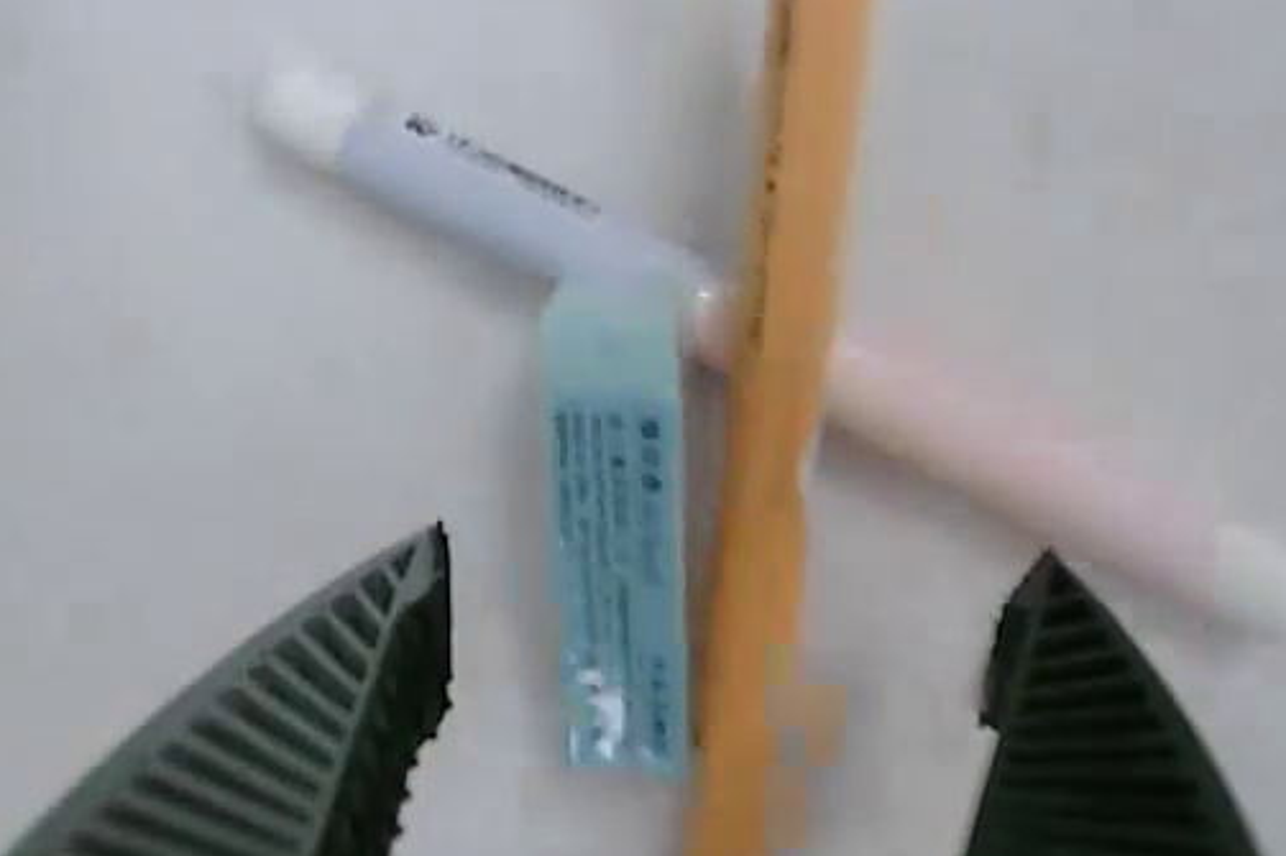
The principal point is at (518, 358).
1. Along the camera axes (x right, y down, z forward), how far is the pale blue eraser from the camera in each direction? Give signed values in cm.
(1.2, 0.1, 14.8)
